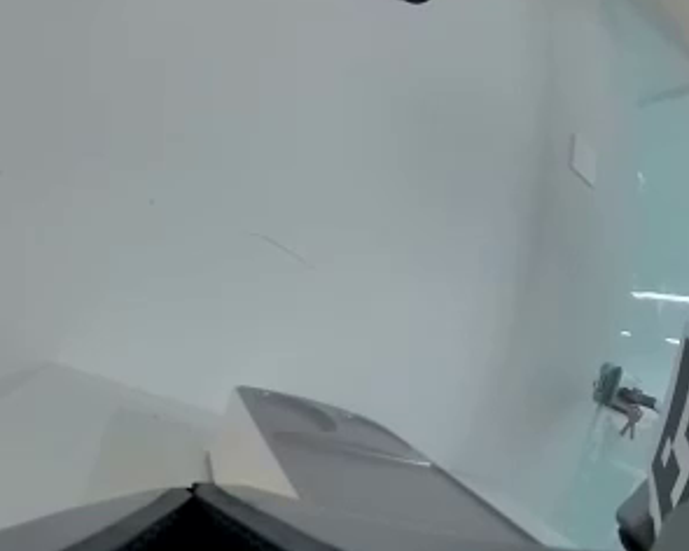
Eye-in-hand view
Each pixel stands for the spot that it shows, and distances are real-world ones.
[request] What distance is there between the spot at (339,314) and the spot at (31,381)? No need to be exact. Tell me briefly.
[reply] Close to 44 centimetres.
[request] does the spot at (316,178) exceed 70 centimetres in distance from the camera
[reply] nope
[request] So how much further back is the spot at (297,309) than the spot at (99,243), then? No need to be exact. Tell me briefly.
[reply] 12 centimetres.
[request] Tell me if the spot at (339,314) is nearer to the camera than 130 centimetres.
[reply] yep
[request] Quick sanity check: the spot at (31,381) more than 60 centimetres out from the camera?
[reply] nope
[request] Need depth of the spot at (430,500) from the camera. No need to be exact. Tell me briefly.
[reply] It's roughly 23 centimetres from the lens.
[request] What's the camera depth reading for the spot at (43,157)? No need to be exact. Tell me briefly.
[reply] Somewhere near 36 centimetres.
